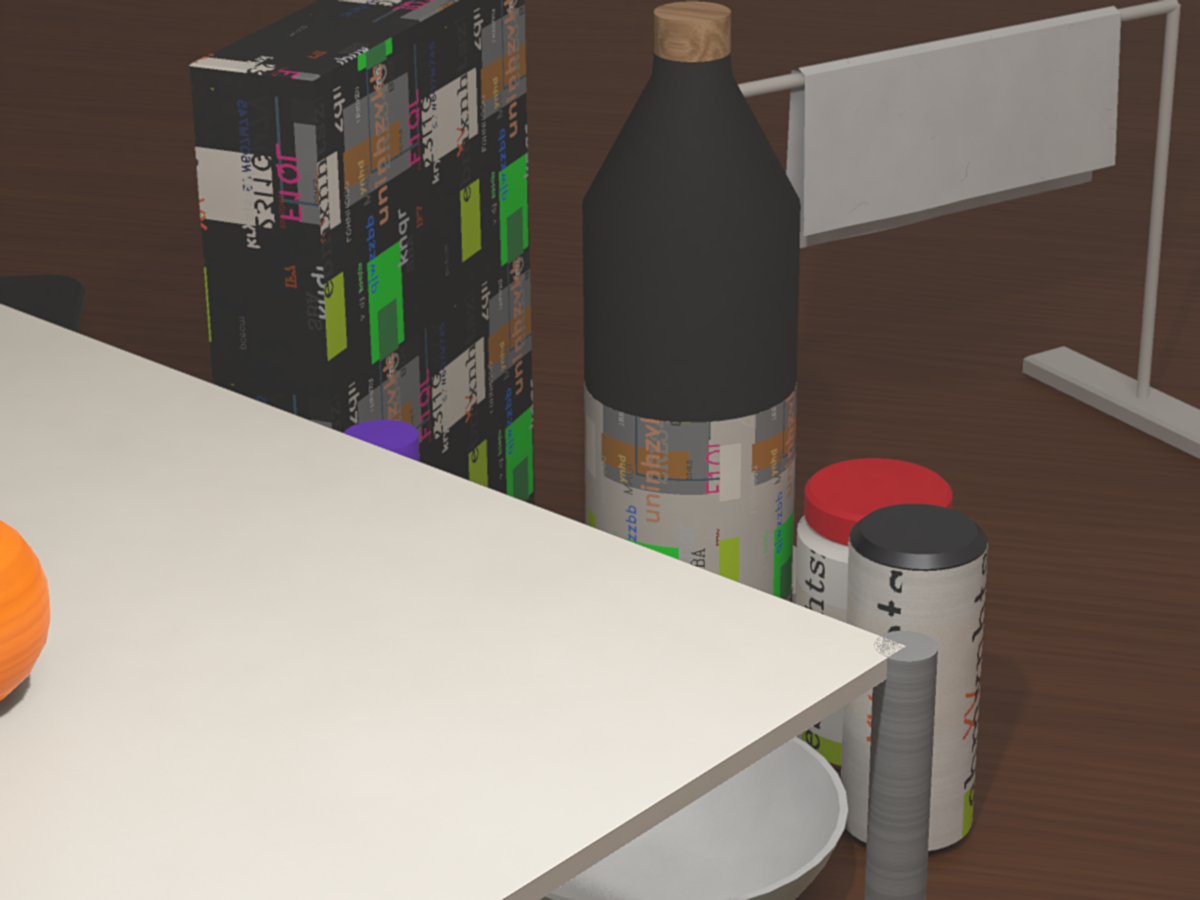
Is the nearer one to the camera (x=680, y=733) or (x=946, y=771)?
(x=680, y=733)

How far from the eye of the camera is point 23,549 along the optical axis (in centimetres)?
71.3

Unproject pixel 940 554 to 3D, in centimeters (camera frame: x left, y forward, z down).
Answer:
(-12.8, 101.5, 3.9)

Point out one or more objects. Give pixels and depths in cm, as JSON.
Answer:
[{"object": "box", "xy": [376, 224], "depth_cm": 113.8}]

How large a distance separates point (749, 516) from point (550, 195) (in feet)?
2.426

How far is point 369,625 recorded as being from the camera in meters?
0.767

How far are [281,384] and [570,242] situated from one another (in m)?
0.612

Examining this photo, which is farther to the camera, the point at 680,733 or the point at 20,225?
the point at 20,225

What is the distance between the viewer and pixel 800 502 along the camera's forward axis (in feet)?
4.489

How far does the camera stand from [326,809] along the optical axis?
2.223 ft

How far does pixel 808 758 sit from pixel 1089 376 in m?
0.492

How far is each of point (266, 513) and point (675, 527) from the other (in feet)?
0.965

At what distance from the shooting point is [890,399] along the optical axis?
148.8 centimetres

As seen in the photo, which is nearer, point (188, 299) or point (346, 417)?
point (346, 417)

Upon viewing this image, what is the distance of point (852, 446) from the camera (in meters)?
1.431

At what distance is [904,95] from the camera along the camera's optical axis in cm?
128.4

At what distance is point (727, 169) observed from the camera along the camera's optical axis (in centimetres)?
104.9

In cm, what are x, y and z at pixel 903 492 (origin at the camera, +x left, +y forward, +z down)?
(-12.3, 109.7, 1.7)
